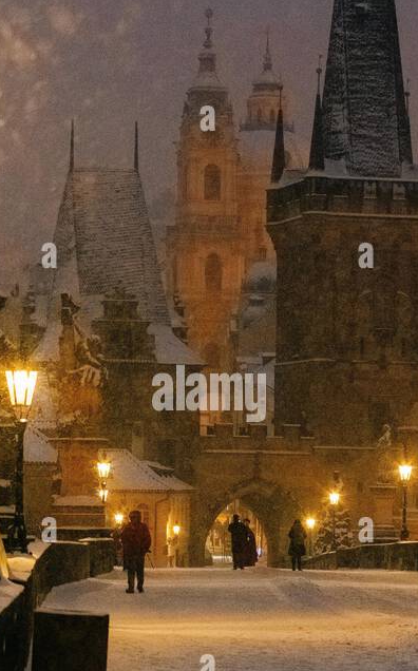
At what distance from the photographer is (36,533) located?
46.2 meters

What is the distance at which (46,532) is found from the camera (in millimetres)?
33174

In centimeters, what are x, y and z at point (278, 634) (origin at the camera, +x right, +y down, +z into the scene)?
(68, 296, 1891)

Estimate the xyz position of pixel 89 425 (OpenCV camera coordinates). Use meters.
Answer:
(-2.60, 1.96, 41.67)

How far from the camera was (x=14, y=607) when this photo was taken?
12056mm

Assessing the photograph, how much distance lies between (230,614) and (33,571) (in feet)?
18.4

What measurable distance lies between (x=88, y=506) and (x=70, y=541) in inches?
304

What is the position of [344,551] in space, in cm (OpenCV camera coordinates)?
(380, 605, 5368)

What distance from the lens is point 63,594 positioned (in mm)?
26777

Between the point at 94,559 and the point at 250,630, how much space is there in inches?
652

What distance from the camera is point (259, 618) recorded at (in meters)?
21.9

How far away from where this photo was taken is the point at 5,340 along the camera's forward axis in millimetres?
27367

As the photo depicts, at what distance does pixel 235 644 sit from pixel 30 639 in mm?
3464

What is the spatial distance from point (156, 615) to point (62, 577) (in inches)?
275

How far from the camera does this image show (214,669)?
1478 centimetres

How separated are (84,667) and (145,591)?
1793cm

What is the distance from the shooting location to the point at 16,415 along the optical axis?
23.5 m

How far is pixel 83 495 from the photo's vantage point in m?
40.9
